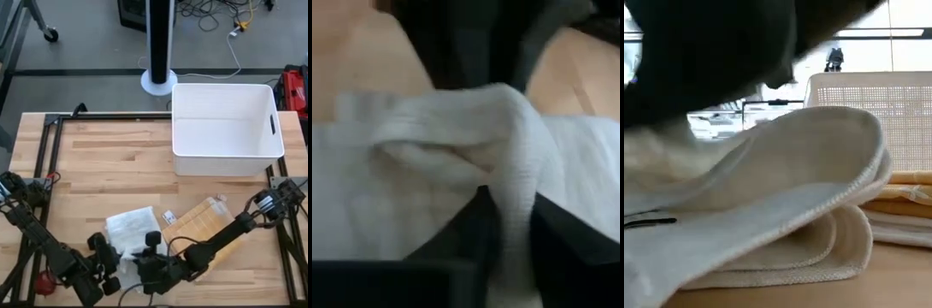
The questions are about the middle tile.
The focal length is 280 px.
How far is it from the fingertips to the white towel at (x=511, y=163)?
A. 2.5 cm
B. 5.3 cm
A
